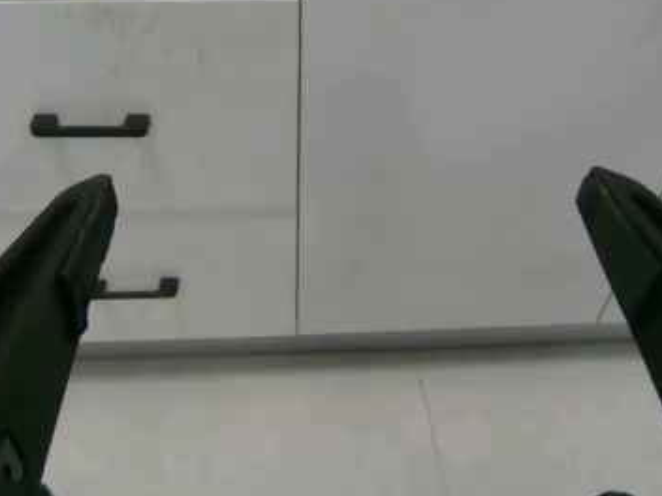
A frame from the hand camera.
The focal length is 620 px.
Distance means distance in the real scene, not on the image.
The Euclidean distance from pixel column 358, row 325 to pixel column 525, row 0 measures 42.5 cm.
In terms of distance to the camera, between pixel column 525, row 0 and pixel column 563, row 451 the larger belongs to pixel column 563, row 451.
The camera is separated from pixel column 416, row 83 by 56.6 cm.
